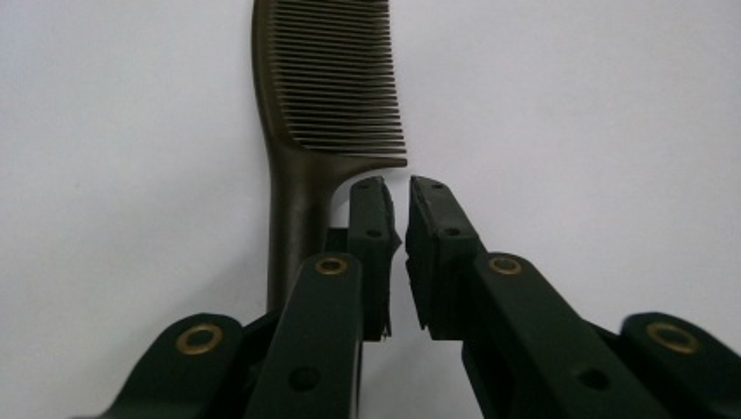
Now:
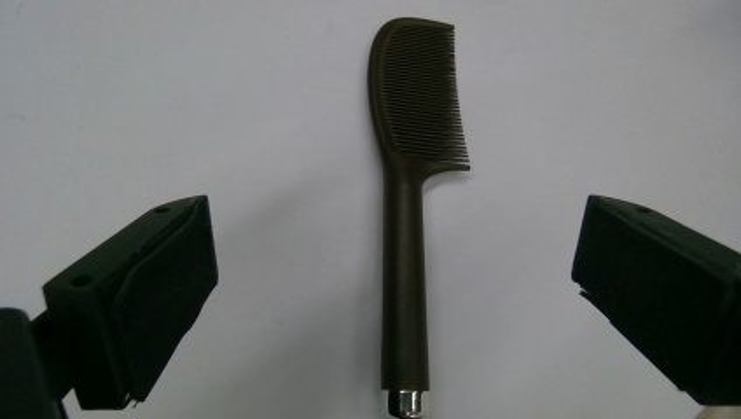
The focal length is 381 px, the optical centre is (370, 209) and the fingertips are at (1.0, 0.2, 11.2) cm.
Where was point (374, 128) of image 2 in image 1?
[261, 119]
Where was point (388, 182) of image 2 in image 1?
[277, 197]
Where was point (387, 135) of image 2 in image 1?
[278, 127]
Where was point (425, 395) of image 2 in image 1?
out of view
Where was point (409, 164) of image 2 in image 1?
[309, 168]
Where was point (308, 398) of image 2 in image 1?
out of view
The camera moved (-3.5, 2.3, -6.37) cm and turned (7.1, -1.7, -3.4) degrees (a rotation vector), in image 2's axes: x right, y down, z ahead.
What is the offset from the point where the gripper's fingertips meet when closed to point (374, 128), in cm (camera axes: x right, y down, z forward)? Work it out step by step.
In image 1: (261, 119)
Lens distortion: small
Without the rotation = (261, 119) rotated by (-7.1, 1.7, 3.4) degrees = (279, 162)
Disparity in x = 279 - 374 = -95 px
Pixels from centre = 279 - 370 = -91 px
Depth = (focal length * move right - pixels from centre * move ahead) / disparity = (381 * (-3.5) - (-91) * (-6.37)) / (-95) = (-1333.5 - 579.67) / (-95) = -1913.17 / (-95) = 20.1 cm
Right of the camera = (x - centre x) * depth / focal length = (374 - 370) * 20.1 / 381 = 0.2 cm
Down from the camera = (y - centre y) * depth / focal length = (128 - 209) * 20.1 / 381 = -4.3 cm
Offset = (right, down, depth) - fingertips = (0.2, -4.3, 20.1) - (1.0, 0.2, 11.2) = (-0.8, -4.5, 8.9) cm
Between the fingers? no
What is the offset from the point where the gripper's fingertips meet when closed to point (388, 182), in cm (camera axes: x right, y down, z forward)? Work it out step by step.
In image 1: (277, 197)
Lens distortion: small
Without the rotation = (277, 197) rotated by (-7.1, 1.7, 3.4) degrees = (288, 239)
Disparity in x = 288 - 388 = -100 px
Pixels from centre = 288 - 370 = -82 px
Depth = (focal length * move right - pixels from centre * move ahead) / disparity = (381 * (-3.5) - (-82) * (-6.37)) / (-100) = (-1333.5 - 522.34) / (-100) = -1855.84 / (-100) = 18.6 cm
Right of the camera = (x - centre x) * depth / focal length = (388 - 370) * 18.6 / 381 = 0.9 cm
Down from the camera = (y - centre y) * depth / focal length = (182 - 209) * 18.6 / 381 = -1.3 cm
Offset = (right, down, depth) - fingertips = (0.9, -1.3, 18.6) - (1.0, 0.2, 11.2) = (-0.1, -1.5, 7.4) cm
Between the fingers? no
